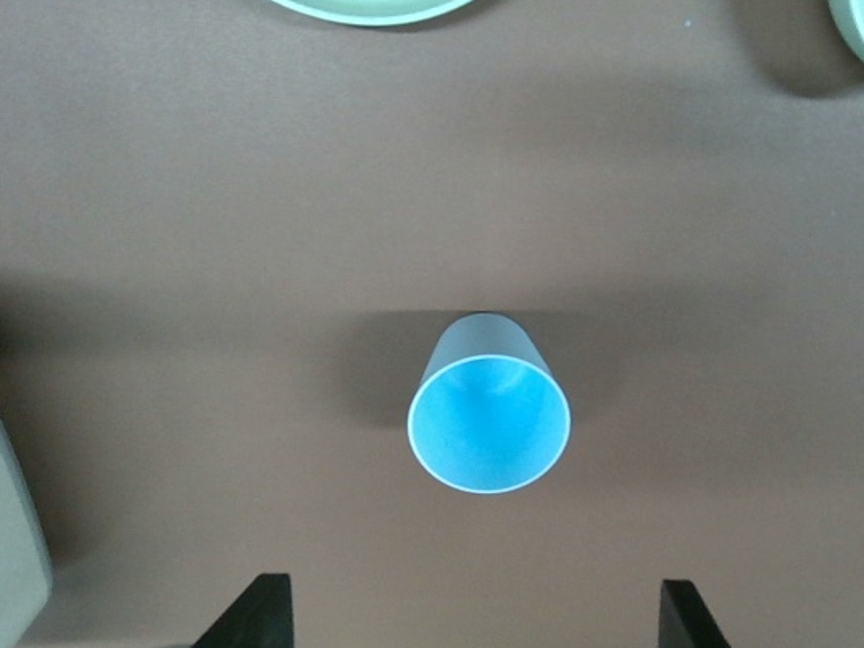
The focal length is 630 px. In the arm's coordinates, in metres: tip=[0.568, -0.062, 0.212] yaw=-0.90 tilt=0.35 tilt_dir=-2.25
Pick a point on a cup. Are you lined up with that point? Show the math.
Cup: pixel (489, 411)
Going straight down, the gripper lands at: (466, 329)
Offset right in the picture ≈ 0.010 m
Offset up in the picture ≈ -0.048 m
Picture right, in the arm's axes = (cos(yaw), sin(yaw)) = (cos(-0.90), sin(-0.90)) = (0.622, -0.783)
Picture up, in the arm's axes = (-sin(yaw), cos(yaw)) = (0.783, 0.622)
Move = offset right * picture right + offset up * picture up = 0.010 * (0.622, -0.783) + (-0.048) * (0.783, 0.622) = (-0.031, -0.038) m
New position = tip + move = (0.568, -0.062) + (-0.031, -0.038) = (0.537, -0.100) m
Distance to move = sqrt((-0.031)^2 + (-0.038)^2) = 0.049 m
Lined up (within 0.02 m)? 0.049 >= 0.02, so no
